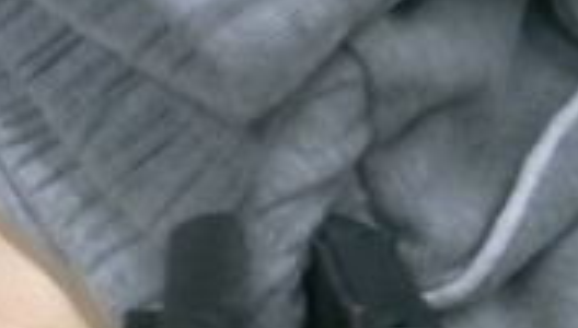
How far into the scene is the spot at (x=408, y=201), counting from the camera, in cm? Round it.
11 cm
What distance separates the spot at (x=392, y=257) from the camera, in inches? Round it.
4 in
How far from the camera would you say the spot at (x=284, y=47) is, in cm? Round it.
9 cm
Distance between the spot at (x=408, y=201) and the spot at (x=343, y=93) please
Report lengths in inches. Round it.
1 in
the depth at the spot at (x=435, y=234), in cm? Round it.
11 cm
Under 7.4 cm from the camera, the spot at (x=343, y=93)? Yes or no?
No
